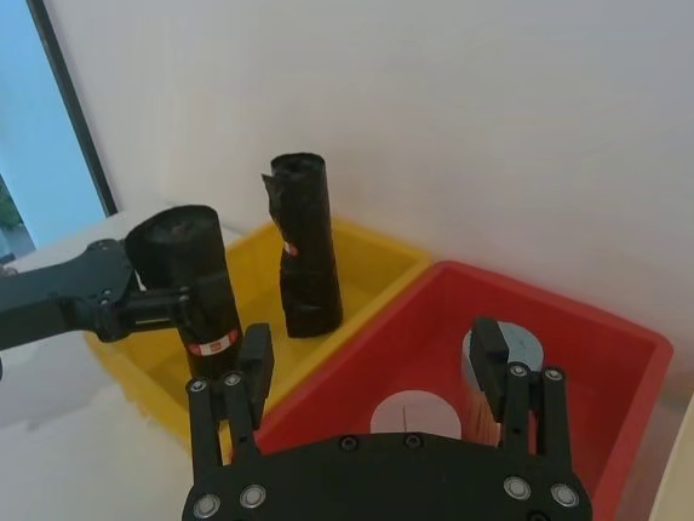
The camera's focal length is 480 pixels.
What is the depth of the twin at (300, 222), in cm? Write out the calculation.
Real size: about 16.1 cm
Endpoints: (292, 154), (314, 337)
Size in pixels = sqrt((314 - 292)^2 + (337 - 154)^2) = 184 px
Distance from the camera = focal length * real size / size in pixels = 480 * 16.1 / 184 = 42.0 cm
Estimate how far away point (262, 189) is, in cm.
55.4
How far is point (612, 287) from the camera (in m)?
0.342
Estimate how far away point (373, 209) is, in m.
0.462
